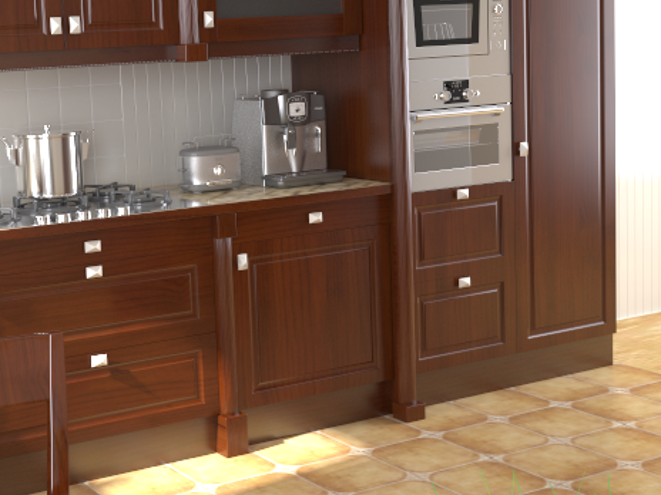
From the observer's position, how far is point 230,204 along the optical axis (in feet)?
12.8

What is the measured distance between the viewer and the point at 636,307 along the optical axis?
19.3 ft

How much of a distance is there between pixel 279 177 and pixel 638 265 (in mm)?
2282

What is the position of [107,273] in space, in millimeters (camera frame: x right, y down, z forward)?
(-667, 80, 3733)

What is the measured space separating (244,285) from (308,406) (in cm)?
51

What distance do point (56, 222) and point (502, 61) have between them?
178cm

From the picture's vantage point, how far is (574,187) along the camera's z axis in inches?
188

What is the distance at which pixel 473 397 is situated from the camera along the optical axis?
463 cm

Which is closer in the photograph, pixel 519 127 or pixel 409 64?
pixel 409 64

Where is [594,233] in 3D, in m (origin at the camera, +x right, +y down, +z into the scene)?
(0.98, -0.05, 4.87)

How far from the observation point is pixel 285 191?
4145 mm

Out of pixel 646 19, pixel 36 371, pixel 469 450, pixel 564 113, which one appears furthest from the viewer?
pixel 646 19

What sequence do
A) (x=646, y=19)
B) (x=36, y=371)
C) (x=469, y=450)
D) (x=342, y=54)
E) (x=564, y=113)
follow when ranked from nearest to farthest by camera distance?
(x=36, y=371)
(x=469, y=450)
(x=342, y=54)
(x=564, y=113)
(x=646, y=19)

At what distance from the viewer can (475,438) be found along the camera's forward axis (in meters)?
4.17

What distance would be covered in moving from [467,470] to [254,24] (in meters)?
1.54

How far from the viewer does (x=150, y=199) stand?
3.92 meters

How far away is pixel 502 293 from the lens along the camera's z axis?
4.65m

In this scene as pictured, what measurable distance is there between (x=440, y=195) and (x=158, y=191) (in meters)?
1.04

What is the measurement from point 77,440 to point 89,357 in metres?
0.25

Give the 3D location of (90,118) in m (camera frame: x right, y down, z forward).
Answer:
(-0.82, -0.44, 4.26)

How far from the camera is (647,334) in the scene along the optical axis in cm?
554

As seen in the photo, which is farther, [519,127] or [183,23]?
[519,127]
